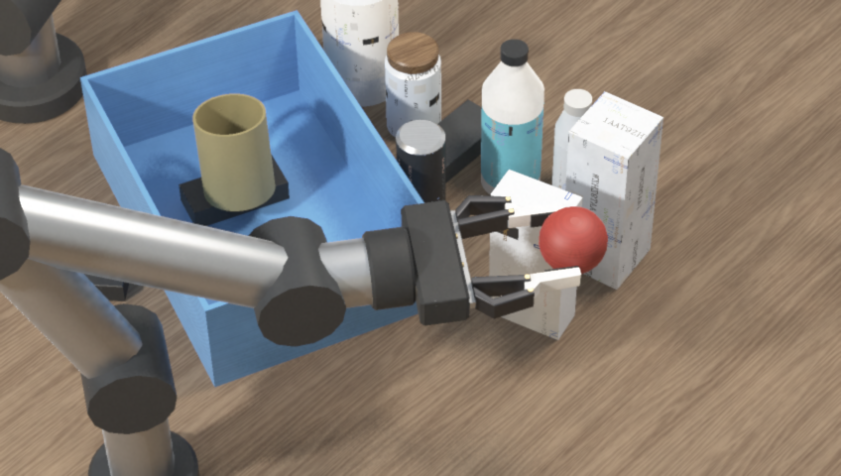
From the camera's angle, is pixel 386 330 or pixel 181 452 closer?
pixel 181 452

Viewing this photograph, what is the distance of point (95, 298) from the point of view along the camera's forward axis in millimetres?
1900

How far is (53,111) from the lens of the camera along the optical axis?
248.1 cm

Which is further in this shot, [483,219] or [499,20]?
[499,20]

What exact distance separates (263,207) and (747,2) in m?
0.672

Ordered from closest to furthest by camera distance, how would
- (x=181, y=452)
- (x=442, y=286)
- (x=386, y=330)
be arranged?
(x=442, y=286)
(x=181, y=452)
(x=386, y=330)

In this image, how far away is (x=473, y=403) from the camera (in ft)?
7.209

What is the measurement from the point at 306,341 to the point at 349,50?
55.1cm

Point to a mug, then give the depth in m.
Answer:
(234, 152), 2.280 m

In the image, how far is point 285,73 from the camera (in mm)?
2489

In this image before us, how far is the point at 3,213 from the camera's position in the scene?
1.756 metres

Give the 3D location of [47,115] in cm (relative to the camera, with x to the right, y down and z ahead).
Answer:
(-43.3, -14.2, 248.1)

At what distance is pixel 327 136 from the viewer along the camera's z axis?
246.4 cm

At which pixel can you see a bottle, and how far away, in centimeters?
(511, 118), 230.2 centimeters

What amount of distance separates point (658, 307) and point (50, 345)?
646 mm

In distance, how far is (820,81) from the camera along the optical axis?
2.522m

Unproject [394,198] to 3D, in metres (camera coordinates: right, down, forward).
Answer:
(-0.028, -0.042, 2.301)

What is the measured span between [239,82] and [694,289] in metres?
0.580

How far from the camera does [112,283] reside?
2.282 meters
